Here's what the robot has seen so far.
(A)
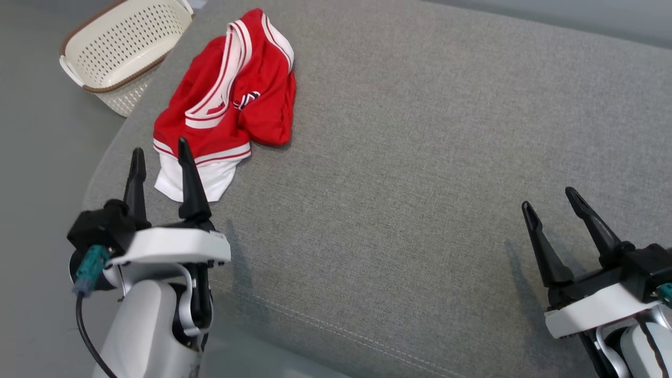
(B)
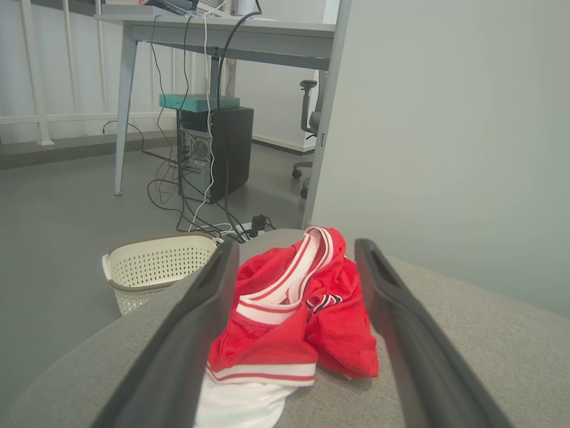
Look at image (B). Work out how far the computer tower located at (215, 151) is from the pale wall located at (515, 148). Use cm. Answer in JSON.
{"value_cm": 119.8}
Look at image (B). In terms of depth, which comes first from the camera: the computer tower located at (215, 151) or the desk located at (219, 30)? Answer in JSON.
{"value": "desk"}
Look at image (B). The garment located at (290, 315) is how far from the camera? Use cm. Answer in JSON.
{"value_cm": 25.5}
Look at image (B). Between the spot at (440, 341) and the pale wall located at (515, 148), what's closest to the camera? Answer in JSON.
{"value": "spot at (440, 341)"}
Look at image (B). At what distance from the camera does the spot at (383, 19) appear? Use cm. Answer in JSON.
{"value_cm": 63.5}
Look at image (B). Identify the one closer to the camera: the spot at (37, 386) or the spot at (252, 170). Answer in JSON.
{"value": "spot at (37, 386)"}
